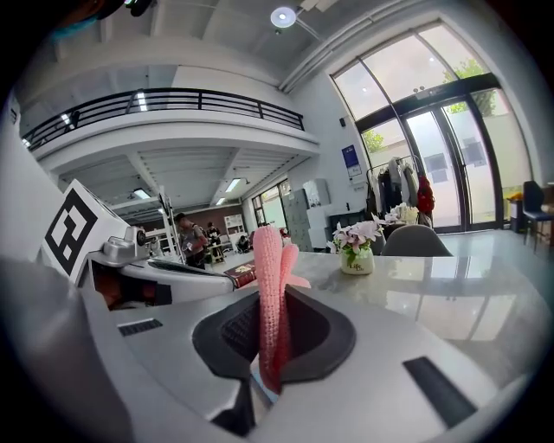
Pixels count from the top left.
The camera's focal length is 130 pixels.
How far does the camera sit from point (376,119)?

roughly 1963 millimetres

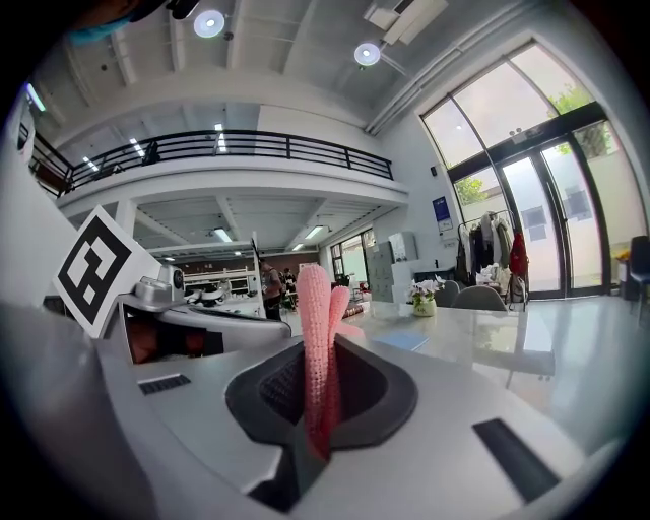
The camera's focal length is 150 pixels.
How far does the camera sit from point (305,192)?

roughly 2318 millimetres

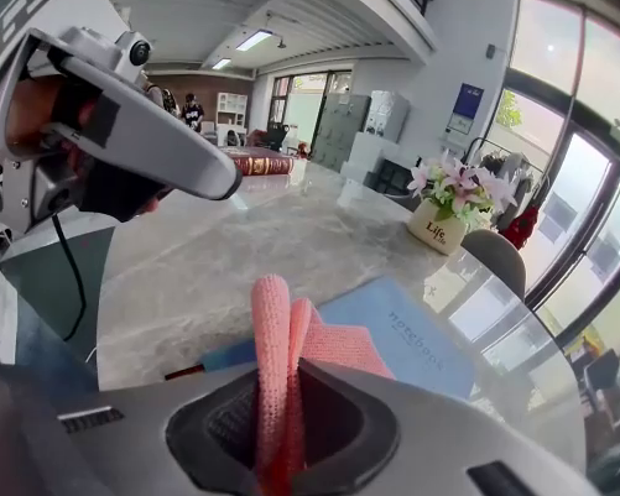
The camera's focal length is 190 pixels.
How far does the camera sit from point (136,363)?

roughly 79 millimetres

